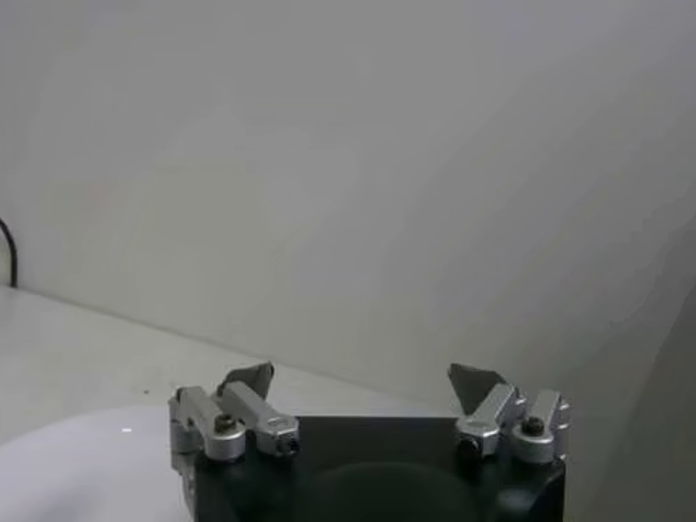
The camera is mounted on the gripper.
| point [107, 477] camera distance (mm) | 335 |
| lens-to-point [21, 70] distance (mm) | 573 |
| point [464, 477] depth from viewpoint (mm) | 136 |
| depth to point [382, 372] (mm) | 592 |
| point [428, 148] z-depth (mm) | 542 |
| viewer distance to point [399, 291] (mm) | 574 |
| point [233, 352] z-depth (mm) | 590 |
